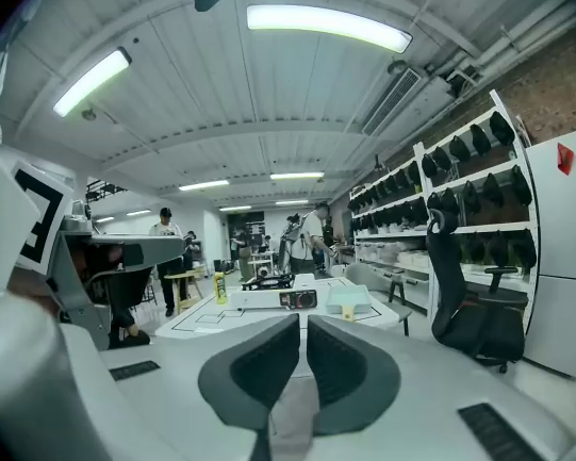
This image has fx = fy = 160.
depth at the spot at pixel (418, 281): 150.3cm
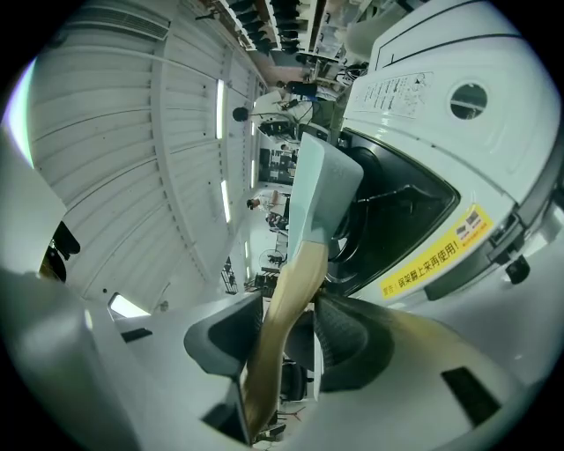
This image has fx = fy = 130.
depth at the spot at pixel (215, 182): 350.0cm
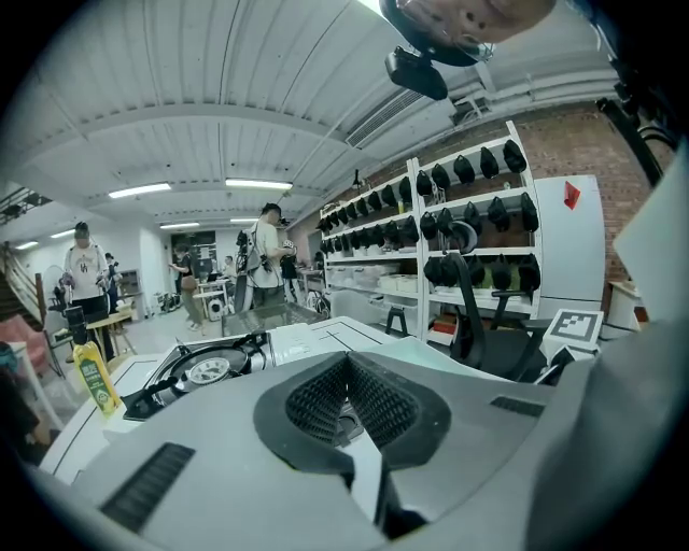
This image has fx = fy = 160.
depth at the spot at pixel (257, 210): 488.4cm
